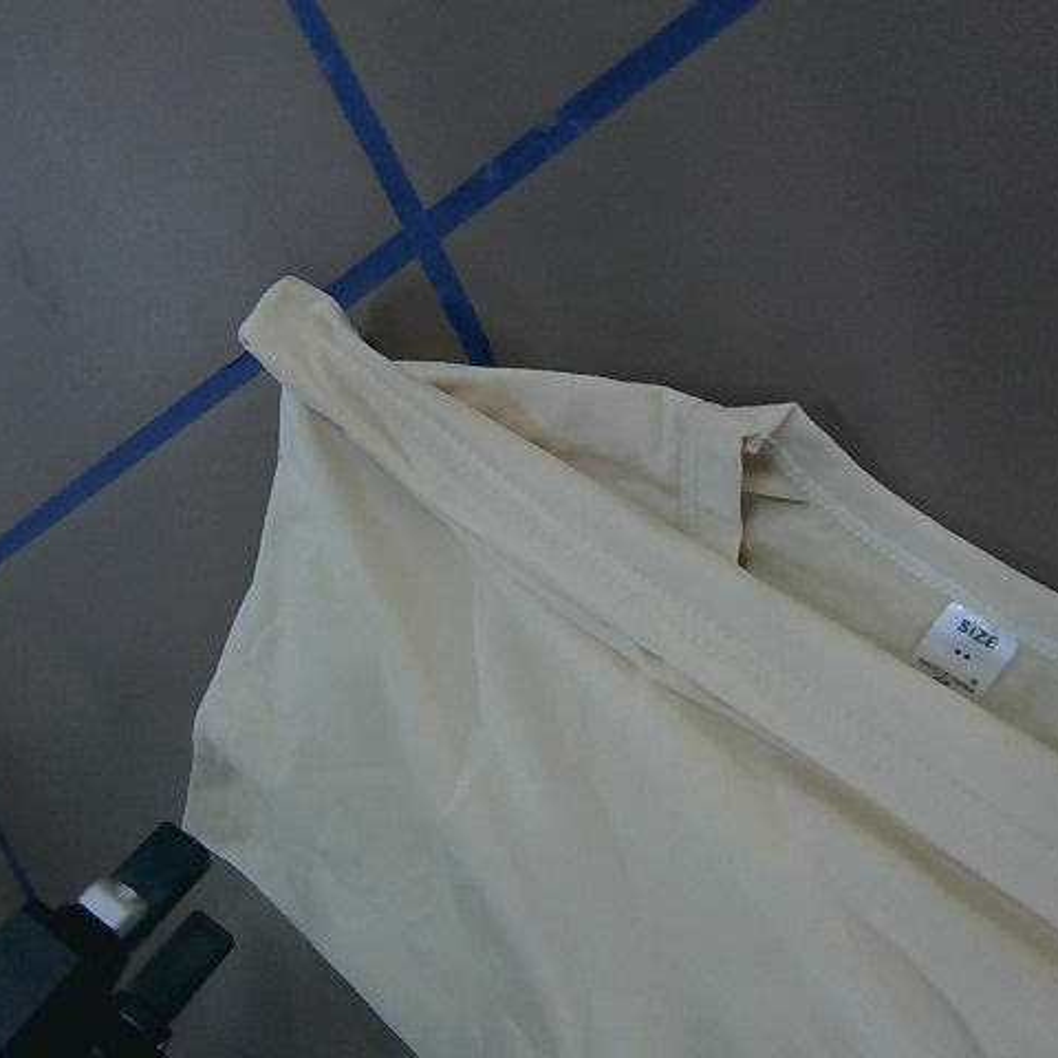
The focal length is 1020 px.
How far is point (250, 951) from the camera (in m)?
0.45
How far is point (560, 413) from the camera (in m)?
0.30
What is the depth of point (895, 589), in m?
0.27
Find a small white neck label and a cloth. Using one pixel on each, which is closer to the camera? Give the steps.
Small white neck label: pixel (966, 651), depth ≈ 26.9 cm
Cloth: pixel (578, 739), depth ≈ 32.6 cm
Comparison: 26.9 < 32.6
Closer to the camera: small white neck label
